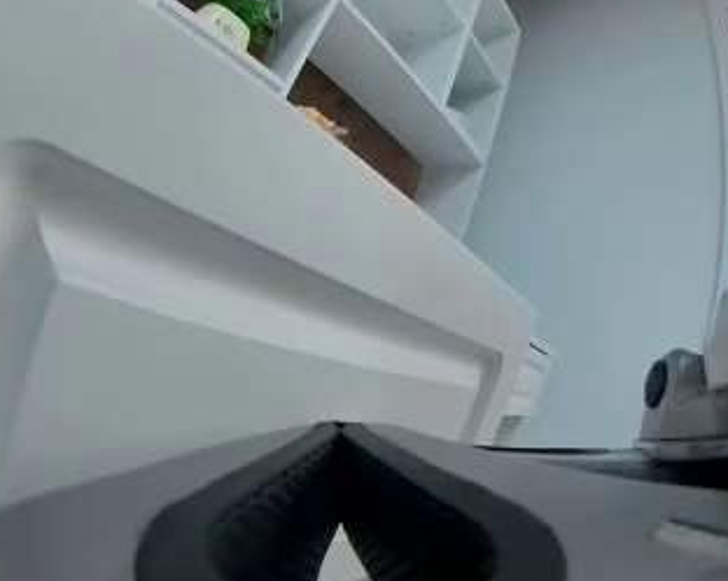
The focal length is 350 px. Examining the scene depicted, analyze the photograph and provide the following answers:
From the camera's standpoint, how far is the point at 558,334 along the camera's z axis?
1.097 metres

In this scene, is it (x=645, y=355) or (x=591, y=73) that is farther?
(x=591, y=73)

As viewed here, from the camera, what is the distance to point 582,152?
1186 mm

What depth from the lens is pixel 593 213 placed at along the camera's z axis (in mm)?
1115

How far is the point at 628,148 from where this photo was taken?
1.077m

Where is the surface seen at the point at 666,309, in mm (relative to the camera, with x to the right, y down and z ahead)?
(926, 76, 910)

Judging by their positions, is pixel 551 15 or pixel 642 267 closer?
pixel 642 267

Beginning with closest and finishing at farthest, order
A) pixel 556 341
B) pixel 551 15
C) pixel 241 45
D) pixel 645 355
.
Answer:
pixel 241 45, pixel 645 355, pixel 556 341, pixel 551 15

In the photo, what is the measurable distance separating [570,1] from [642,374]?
182.1cm

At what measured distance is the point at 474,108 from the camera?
113.8cm

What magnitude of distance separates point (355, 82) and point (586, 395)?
3.810ft

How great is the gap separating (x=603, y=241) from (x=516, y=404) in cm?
74.5

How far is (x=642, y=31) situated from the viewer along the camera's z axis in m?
1.093

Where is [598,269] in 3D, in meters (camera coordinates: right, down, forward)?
(0.783, -0.057, 1.066)

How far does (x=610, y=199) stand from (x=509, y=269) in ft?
1.450

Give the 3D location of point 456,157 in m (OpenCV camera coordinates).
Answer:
(0.311, -0.439, 1.105)

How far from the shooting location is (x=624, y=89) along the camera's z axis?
3.672 ft

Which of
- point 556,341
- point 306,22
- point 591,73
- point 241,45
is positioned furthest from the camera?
point 591,73

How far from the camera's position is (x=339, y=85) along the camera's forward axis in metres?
0.919

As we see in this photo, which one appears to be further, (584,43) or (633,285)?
(584,43)

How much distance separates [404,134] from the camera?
1.083 m

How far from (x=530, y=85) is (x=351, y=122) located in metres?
0.969

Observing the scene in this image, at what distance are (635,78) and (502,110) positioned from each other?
59.6 centimetres
